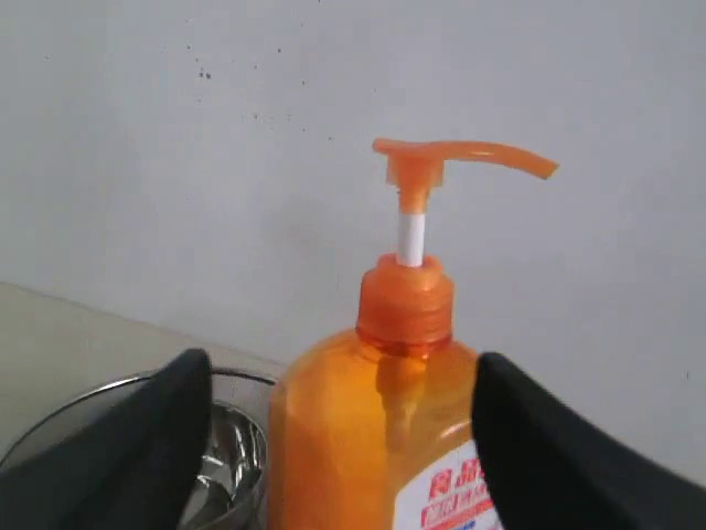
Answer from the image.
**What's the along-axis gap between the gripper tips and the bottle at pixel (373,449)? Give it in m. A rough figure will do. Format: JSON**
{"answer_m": 0.04}

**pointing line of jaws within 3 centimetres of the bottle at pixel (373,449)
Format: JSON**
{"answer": false}

